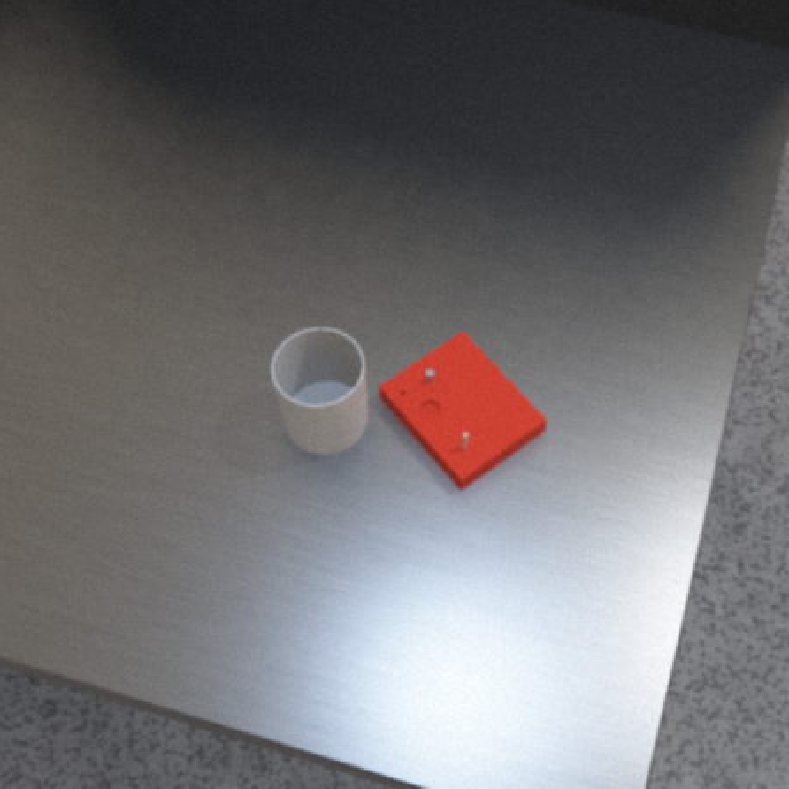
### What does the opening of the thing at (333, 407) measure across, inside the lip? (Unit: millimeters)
78

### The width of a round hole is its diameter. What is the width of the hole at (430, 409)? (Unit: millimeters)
19

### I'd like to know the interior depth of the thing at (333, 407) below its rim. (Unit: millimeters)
87

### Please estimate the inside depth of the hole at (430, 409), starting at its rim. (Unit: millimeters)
5

